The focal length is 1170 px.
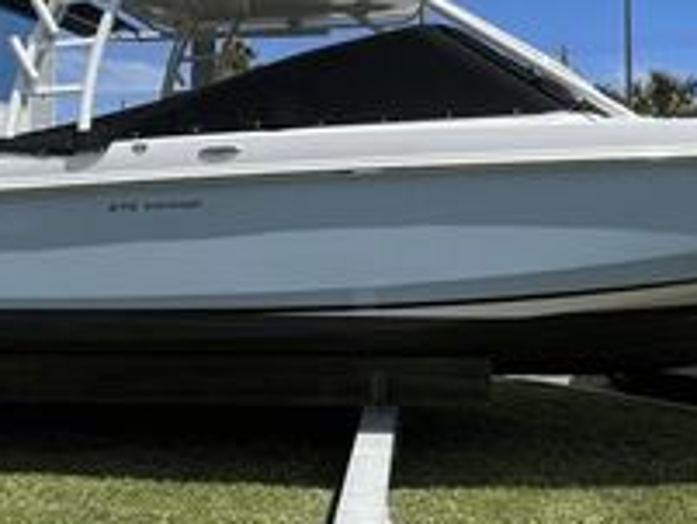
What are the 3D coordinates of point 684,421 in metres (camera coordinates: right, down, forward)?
(1.65, 0.77, 5.90)

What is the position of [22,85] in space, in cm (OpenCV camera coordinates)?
(-151, -82, 530)

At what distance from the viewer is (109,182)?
4578 millimetres

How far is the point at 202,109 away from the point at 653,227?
1.84 meters

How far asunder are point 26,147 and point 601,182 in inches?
90.2

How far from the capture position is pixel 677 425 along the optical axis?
19.1 ft

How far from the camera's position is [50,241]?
4715mm

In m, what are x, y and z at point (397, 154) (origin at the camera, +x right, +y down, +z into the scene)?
(0.18, -0.41, 4.42)

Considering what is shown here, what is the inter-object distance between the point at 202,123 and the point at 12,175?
80cm

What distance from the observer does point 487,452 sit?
17.1ft

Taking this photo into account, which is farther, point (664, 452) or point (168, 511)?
point (664, 452)

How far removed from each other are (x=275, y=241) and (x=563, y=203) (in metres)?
1.11

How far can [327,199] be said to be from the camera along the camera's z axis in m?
4.48

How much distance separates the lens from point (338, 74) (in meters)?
4.77

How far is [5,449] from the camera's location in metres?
5.32

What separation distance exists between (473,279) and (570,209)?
0.45m

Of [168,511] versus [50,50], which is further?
[50,50]

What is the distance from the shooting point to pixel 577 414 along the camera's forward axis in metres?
6.05

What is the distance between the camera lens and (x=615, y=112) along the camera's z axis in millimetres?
4527

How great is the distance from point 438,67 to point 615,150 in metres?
0.83
